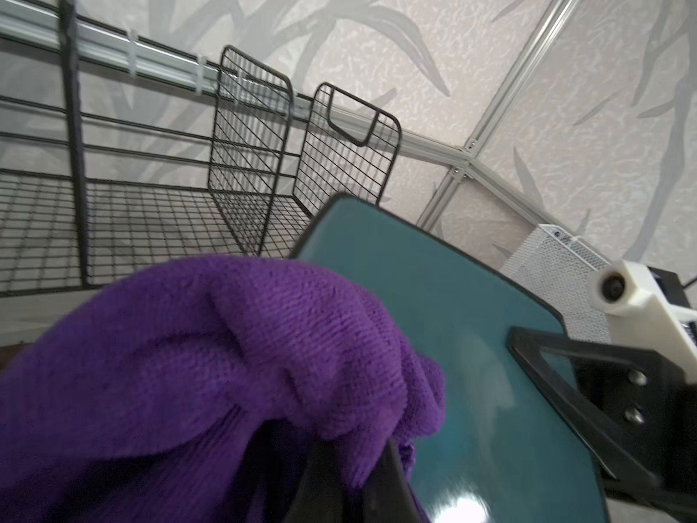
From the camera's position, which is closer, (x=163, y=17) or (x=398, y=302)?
(x=398, y=302)

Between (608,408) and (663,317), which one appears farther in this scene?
(663,317)

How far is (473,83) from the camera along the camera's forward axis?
0.569 m

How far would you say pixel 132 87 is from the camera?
31.1 centimetres

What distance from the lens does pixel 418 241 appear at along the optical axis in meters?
0.163

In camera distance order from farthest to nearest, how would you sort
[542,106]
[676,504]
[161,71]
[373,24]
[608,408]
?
[542,106]
[373,24]
[161,71]
[608,408]
[676,504]

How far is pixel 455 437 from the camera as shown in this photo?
130 millimetres

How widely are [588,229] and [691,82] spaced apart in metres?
0.234

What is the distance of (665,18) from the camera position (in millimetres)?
446

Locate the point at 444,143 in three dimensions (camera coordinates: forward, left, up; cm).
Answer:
(63.2, -20.9, 24.1)

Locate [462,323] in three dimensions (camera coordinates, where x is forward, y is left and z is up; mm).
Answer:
(159, -62, -32)

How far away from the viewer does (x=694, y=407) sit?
149 millimetres

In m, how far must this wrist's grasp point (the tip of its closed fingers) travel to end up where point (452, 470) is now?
0.058

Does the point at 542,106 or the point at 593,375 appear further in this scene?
the point at 542,106

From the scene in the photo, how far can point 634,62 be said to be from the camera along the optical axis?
0.475m

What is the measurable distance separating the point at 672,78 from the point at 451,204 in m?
0.405

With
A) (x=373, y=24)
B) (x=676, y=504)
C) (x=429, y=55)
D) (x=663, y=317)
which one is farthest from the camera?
(x=429, y=55)

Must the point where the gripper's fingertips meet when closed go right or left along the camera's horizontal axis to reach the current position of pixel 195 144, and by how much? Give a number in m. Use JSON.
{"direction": "left", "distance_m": 0.189}

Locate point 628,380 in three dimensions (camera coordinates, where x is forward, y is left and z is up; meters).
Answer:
(0.162, -0.157, -0.063)

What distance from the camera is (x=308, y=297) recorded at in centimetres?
6.7

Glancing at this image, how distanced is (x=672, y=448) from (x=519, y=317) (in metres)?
0.086

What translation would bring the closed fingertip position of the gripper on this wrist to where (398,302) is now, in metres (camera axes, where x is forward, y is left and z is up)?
(0.048, -0.023, 0.031)

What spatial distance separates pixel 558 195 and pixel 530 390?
54.9 centimetres

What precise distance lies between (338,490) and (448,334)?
10.5 centimetres

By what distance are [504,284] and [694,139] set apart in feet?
1.723

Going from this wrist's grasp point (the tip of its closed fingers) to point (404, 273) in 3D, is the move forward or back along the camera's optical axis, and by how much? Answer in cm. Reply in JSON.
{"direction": "forward", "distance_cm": 5.6}

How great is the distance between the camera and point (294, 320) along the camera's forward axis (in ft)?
0.212
